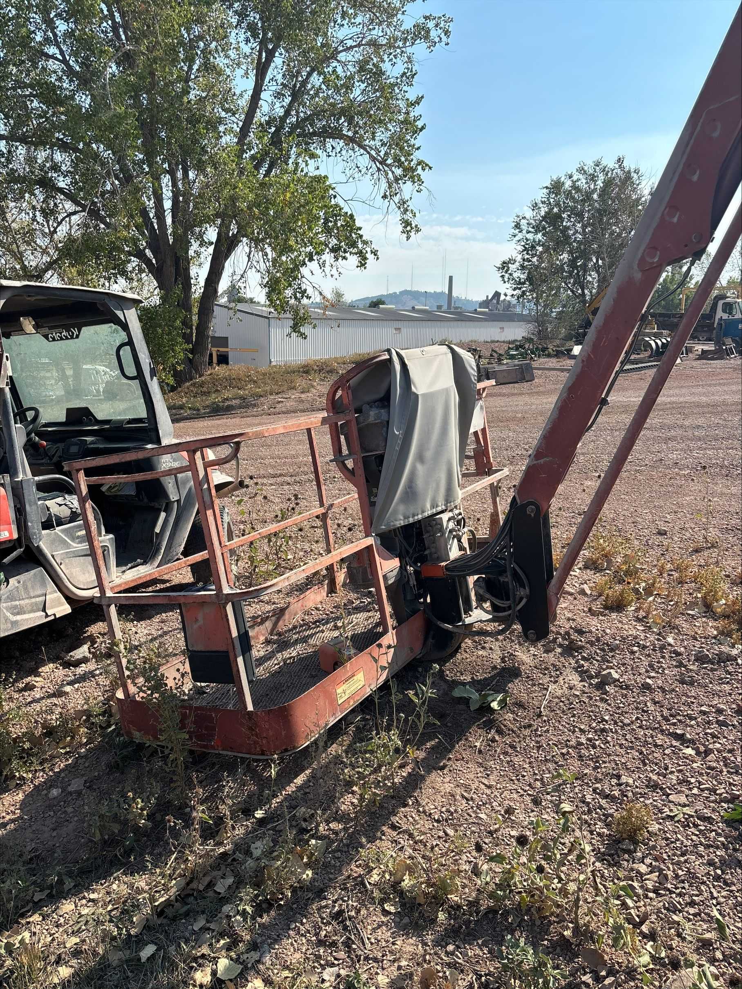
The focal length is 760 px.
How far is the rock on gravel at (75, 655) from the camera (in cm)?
524.6
